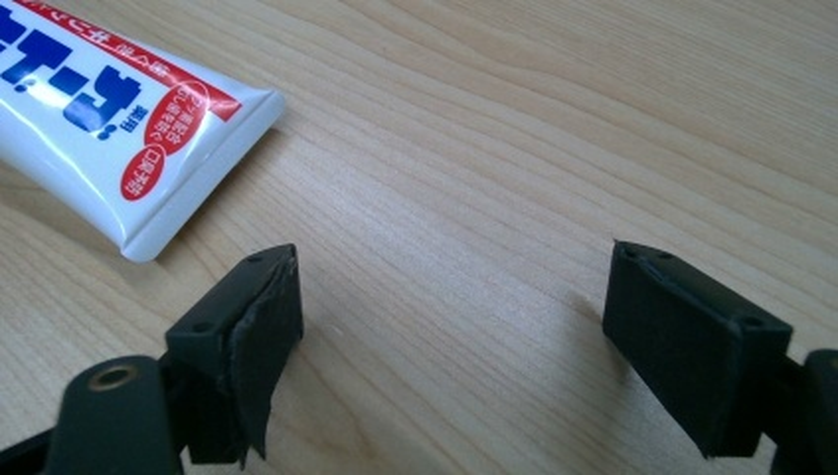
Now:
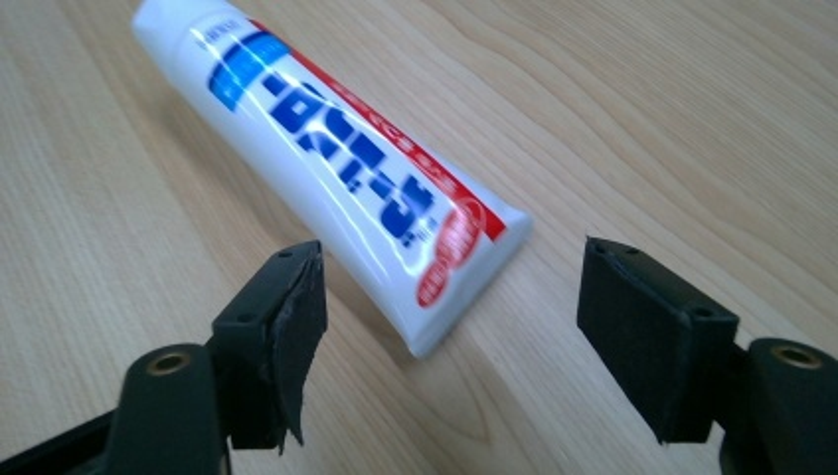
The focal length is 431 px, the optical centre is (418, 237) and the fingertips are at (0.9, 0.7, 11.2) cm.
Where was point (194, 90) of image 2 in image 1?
out of view
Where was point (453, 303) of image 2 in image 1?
[180, 193]
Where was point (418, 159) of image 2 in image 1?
[116, 49]
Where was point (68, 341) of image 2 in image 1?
out of view
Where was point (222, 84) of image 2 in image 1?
out of view
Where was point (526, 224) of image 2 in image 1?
[274, 102]
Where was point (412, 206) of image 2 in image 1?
[111, 98]
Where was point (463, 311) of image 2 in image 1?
[204, 202]
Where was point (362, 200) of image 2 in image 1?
[40, 99]
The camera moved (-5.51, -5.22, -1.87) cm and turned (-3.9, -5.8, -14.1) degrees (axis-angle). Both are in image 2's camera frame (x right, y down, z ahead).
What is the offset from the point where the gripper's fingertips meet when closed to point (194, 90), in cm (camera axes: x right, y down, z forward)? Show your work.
In image 1: out of view, so can't triangulate
Depth by eye ~ 14.5 cm
Right of the camera = (x - centre x) * depth / focal length = (194 - 418) * 14.5 / 431 = -7.5 cm
Down from the camera = (y - centre y) * depth / focal length = (90 - 237) * 14.5 / 431 = -4.9 cm
From the fingertips = (right, down, depth) - fingertips = (-7.5, -4.9, 14.5) - (0.9, 0.7, 11.2) = (-8.4, -5.6, 3.3) cm
Would the fingertips close on that exact spot? no
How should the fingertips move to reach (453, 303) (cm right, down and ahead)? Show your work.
In image 1: (180, 193)
Lens distortion: small
Without the rotation = (180, 193) rotated by (3.9, 5.8, 14.1) degrees = (251, 116)
Disparity in x = 251 - 453 = -202 px
Pixels from centre = 251 - 418 = -167 px
Depth = (focal length * move right - pixels from centre * move ahead) / disparity = (431 * (-5.51) - (-167) * (-1.87)) / (-202) = (-2374.81 - 312.29) / (-202) = -2687.1 / (-202) = 13.3 cm
Right of the camera = (x - centre x) * depth / focal length = (453 - 418) * 13.3 / 431 = 1.1 cm
Down from the camera = (y - centre y) * depth / focal length = (303 - 237) * 13.3 / 431 = 2.0 cm
From the fingertips = (right, down, depth) - fingertips = (1.1, 2.0, 13.3) - (0.9, 0.7, 11.2) = (0.2, 1.3, 2.1) cm
Would the fingertips close on that exact spot? no
